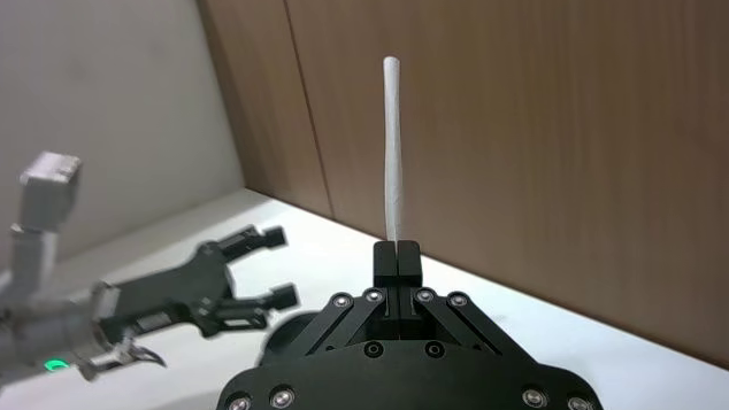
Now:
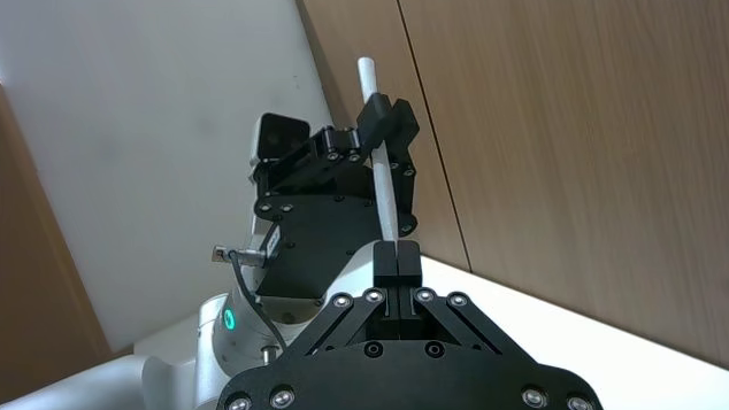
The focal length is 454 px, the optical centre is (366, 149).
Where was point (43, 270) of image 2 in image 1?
out of view
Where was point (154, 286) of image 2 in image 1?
[9, 232]
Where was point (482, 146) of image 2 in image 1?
[343, 102]
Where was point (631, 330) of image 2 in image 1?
[450, 262]
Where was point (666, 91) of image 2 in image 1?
[475, 59]
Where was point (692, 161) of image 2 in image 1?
[491, 119]
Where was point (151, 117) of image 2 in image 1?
[7, 53]
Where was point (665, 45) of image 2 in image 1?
[474, 20]
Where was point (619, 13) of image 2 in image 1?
out of view
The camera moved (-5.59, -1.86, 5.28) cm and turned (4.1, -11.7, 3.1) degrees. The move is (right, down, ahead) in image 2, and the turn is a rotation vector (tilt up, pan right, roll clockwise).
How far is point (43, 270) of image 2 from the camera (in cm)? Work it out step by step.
Same point in image 1: out of view, so can't triangulate
Depth ≈ 76.1 cm
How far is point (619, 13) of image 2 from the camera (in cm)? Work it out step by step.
Same point in image 1: out of view, so can't triangulate
Depth ≈ 38.5 cm
